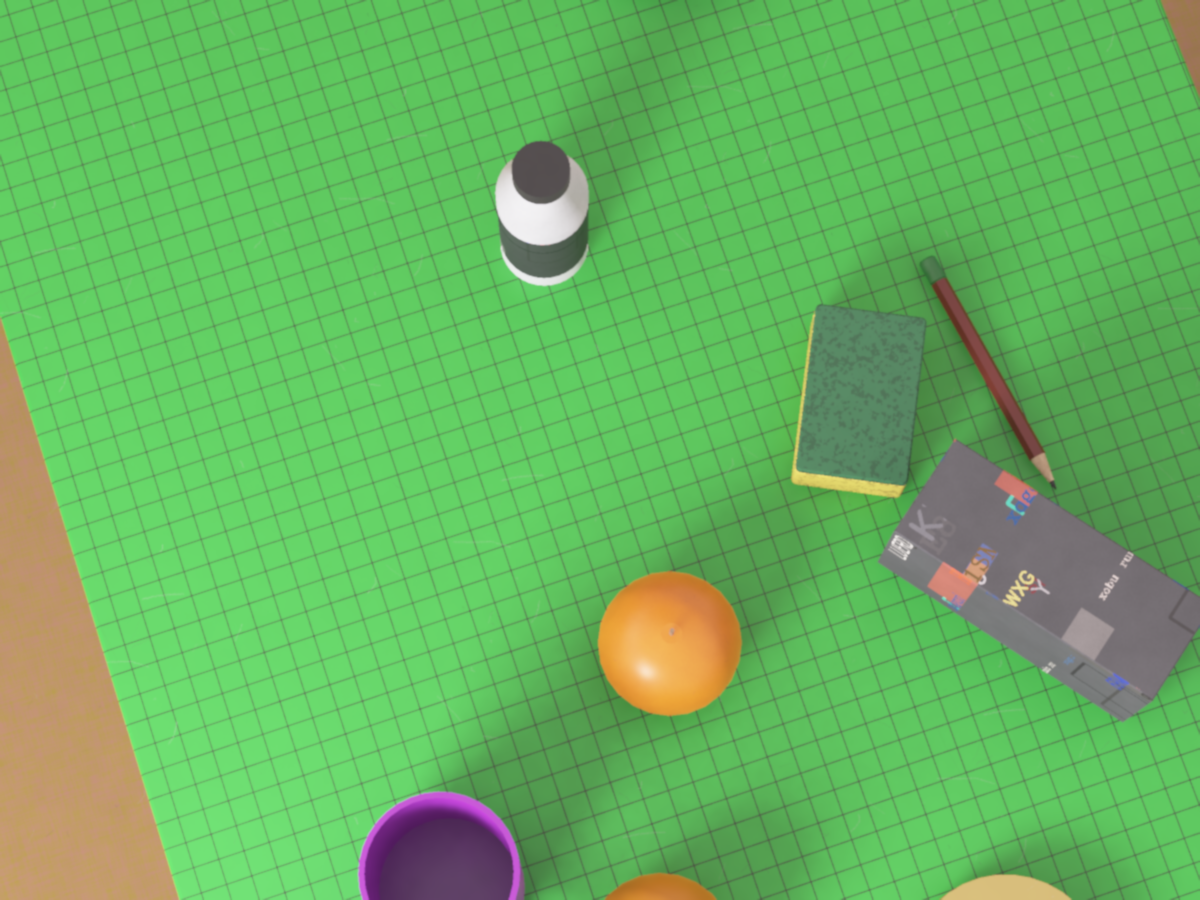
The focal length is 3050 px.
[request] Looking at this photo, what's the depth of the box at x=1043, y=583?
[reply] Somewhere near 5.1 feet.
[request] Guess how far the pencil at x=986, y=366 is from the lens.
[reply] It's 5.4 feet away.
[request] Compute the depth of the bottle at x=543, y=214 in camera coordinates.
[reply] Estimated at 5.1 feet.
